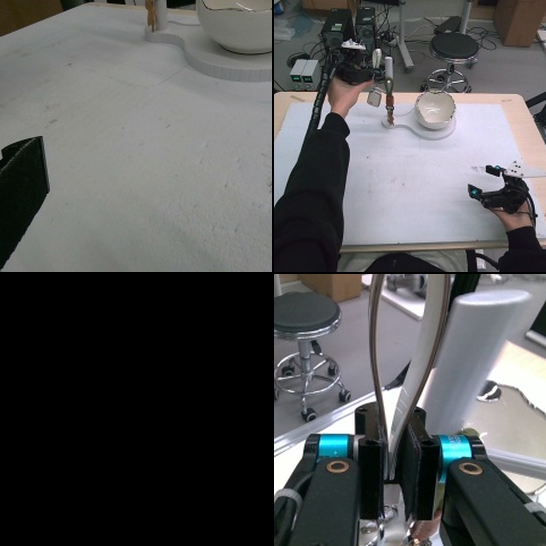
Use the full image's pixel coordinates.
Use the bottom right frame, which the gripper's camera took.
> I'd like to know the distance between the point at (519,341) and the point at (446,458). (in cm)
Around 211.7 centimeters
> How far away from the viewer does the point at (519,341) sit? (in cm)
Around 200.7 centimeters
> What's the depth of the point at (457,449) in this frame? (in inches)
Around 3.3 inches
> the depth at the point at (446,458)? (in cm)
Around 8.3 centimeters
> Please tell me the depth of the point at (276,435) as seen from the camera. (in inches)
Around 41.7 inches
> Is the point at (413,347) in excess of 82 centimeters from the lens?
Yes
